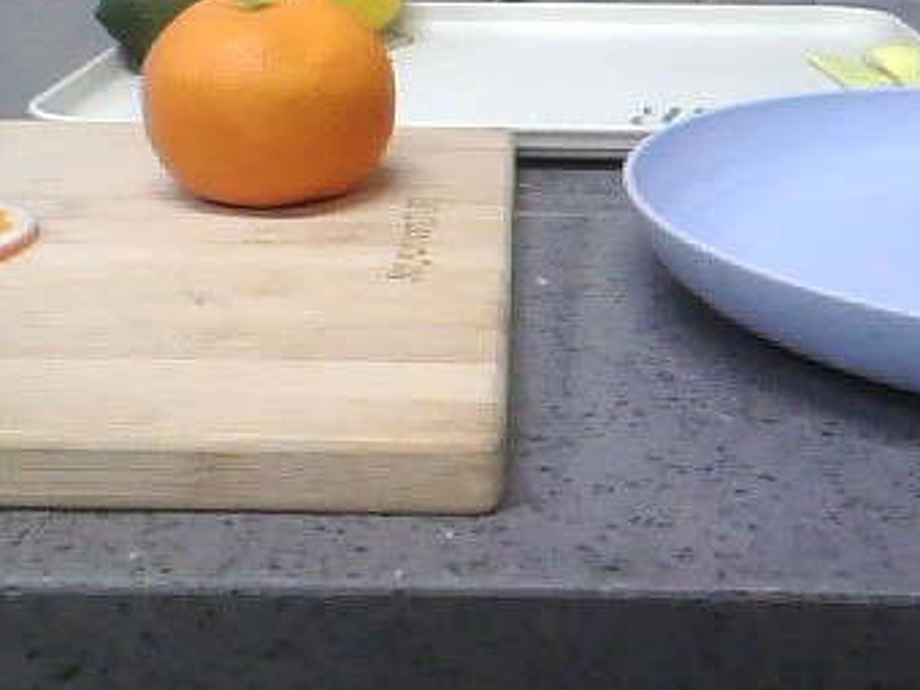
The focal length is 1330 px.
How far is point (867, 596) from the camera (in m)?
0.243
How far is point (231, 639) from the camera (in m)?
0.247
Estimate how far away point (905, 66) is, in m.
0.601
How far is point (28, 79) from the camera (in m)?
0.870
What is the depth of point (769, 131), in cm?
44.5
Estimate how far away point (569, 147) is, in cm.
48.0
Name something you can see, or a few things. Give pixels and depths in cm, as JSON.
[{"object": "orange fruit", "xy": [255, 98], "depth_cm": 36.2}, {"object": "yellow plastic spoon", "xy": [902, 63], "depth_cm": 60.2}]
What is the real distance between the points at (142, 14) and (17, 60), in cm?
32.5
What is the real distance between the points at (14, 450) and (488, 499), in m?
0.093
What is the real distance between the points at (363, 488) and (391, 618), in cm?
2.8
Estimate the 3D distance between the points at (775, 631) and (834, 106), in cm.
26.1
